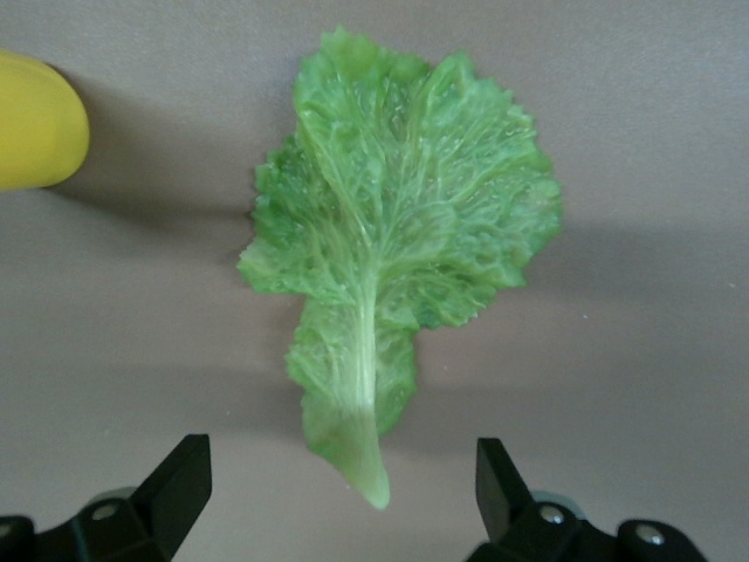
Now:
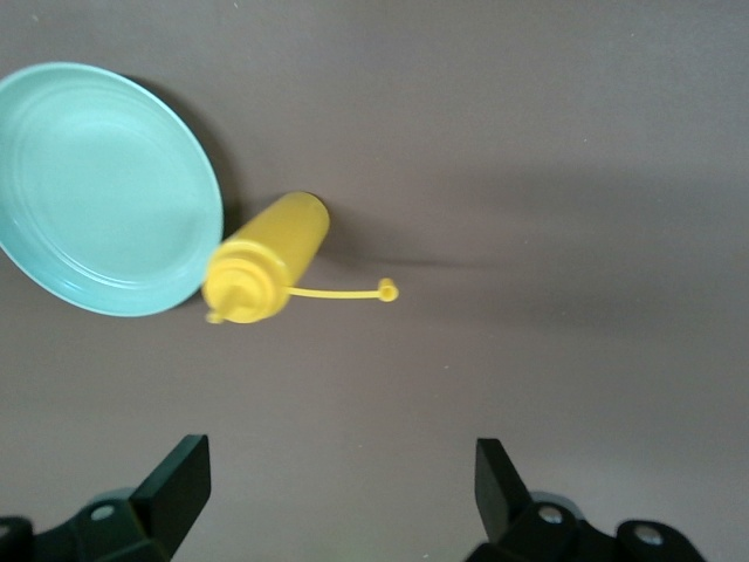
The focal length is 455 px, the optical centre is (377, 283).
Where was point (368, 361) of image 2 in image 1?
[208, 422]
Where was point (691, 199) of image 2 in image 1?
out of view
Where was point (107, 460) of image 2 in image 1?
out of view
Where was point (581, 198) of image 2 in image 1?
[614, 59]
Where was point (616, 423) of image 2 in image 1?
[692, 529]
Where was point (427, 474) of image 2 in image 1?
out of view
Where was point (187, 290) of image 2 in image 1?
out of view
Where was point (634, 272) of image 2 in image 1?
[726, 222]
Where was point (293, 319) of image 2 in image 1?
[50, 340]
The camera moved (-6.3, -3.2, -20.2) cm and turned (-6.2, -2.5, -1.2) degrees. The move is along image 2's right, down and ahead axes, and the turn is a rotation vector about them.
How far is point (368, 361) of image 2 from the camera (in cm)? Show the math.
Same point in image 1: (208, 422)
Lens distortion: small
Without the rotation = (208, 422) rotated by (6.2, 2.5, 1.2) degrees = (232, 365)
Disparity in x = 232 − 368 = -136 px
Pixels from centre = 232 − 377 = -145 px
Depth = (focal length × move right − pixels from centre × move ahead) / disparity = (455 × (-6.3) − (-145) × (-20.2)) / (-136) = (-2866.5 − 2929) / (-136) = -5795.5 / (-136) = 42.6 cm
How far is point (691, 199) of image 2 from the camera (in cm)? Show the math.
Same point in image 1: out of view, so can't triangulate
Estimated depth ≈ 35.0 cm
